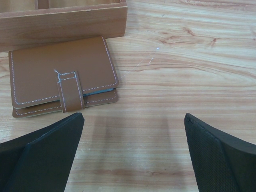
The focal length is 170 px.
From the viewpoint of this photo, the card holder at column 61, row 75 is 0.175 metres away.
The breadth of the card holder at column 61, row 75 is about 0.102 metres.
